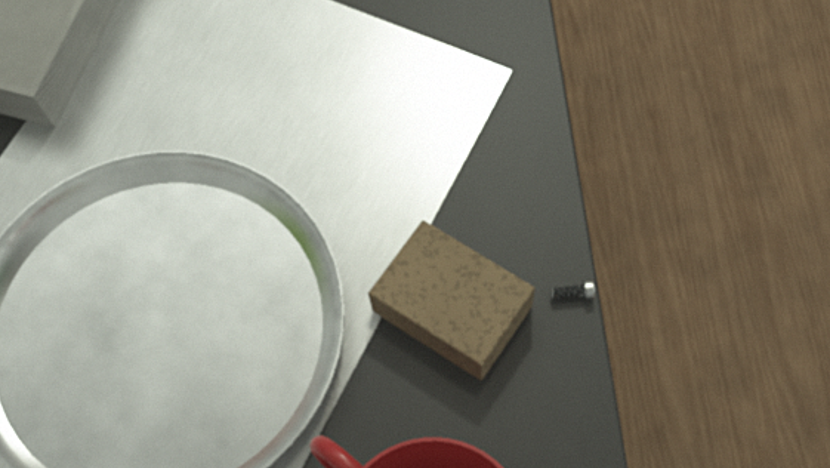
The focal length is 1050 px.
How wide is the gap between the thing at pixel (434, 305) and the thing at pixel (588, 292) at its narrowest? Around 1.3 cm.
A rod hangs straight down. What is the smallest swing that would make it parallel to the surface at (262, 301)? Around 90°.
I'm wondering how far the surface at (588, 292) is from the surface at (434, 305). Around 9.9 cm.
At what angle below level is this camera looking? Around 66°.
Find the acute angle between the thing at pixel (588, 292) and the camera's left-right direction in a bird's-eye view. Around 4°.
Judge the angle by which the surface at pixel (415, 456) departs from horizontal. Around 85°.
